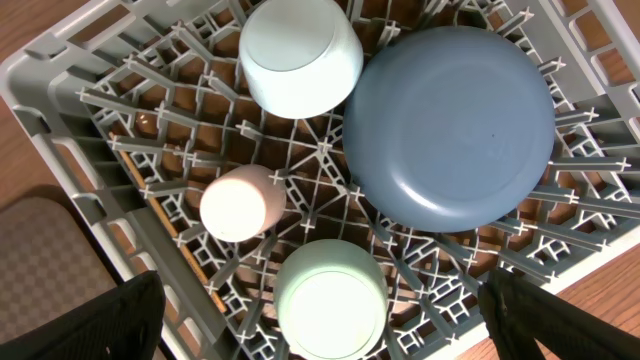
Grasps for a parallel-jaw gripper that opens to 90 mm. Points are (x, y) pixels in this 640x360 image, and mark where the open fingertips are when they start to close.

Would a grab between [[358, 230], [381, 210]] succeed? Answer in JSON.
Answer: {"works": false, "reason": "slips"}

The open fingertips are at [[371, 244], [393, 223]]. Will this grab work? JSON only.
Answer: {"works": true}

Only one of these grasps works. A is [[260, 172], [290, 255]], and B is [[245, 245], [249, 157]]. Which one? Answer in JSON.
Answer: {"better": "B", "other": "slips"}

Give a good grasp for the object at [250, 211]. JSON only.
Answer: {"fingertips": [[231, 159], [263, 242]]}

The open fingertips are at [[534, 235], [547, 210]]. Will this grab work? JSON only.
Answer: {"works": false, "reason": "misses"}

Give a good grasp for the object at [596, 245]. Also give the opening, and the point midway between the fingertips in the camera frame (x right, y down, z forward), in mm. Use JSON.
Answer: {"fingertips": [[531, 233], [605, 230]], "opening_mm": 76, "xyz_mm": [265, 57, 339]}

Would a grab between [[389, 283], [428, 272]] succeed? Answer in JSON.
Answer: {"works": true}

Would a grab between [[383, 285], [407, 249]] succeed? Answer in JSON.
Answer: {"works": false, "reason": "slips"}

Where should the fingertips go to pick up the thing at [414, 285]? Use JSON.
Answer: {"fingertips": [[399, 287], [418, 263]]}

